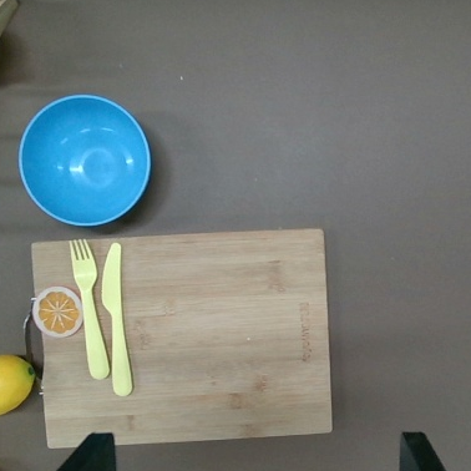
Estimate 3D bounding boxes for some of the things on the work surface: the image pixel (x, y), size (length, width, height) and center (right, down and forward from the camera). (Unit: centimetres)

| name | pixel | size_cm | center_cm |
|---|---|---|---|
| blue bowl | [84, 160] | [13.0, 13.0, 5.1] | [-15.6, -7.9, 55.1] |

